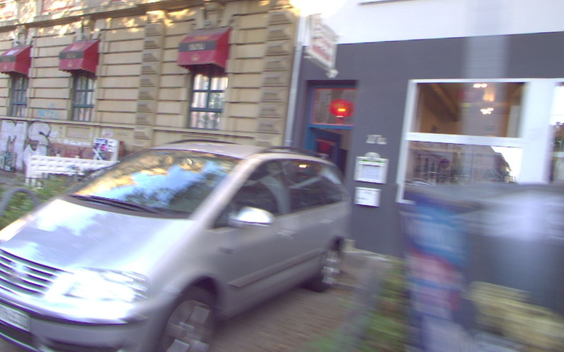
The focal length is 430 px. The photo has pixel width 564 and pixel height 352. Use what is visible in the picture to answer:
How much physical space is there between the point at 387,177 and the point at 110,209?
581cm

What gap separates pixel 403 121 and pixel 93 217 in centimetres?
618

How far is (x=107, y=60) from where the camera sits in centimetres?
1206

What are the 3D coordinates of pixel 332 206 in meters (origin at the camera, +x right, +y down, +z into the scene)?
(0.63, 0.37, 5.38)

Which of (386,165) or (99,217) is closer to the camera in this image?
(99,217)

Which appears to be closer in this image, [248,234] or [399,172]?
[248,234]

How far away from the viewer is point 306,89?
903cm

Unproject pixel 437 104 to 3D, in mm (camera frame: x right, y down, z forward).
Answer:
(4205, -1854, 11765)

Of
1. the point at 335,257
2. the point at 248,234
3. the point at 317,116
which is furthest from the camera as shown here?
the point at 317,116

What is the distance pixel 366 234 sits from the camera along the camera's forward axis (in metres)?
8.13

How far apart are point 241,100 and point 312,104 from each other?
164cm

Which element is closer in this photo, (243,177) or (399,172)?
(243,177)

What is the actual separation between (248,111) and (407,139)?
3.52 metres

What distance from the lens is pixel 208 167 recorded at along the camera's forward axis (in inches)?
158

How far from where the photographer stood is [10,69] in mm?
13659

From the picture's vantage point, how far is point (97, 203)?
11.1 feet

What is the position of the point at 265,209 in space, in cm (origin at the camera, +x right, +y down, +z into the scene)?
(-17, 32, 418)

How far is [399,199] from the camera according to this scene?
25.9ft

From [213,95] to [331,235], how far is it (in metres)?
6.01

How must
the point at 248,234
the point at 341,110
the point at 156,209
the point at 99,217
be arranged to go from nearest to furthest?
the point at 99,217 < the point at 156,209 < the point at 248,234 < the point at 341,110

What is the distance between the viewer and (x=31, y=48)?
13.9 m

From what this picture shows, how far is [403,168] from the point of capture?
7887 millimetres

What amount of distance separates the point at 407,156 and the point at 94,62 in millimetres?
9187
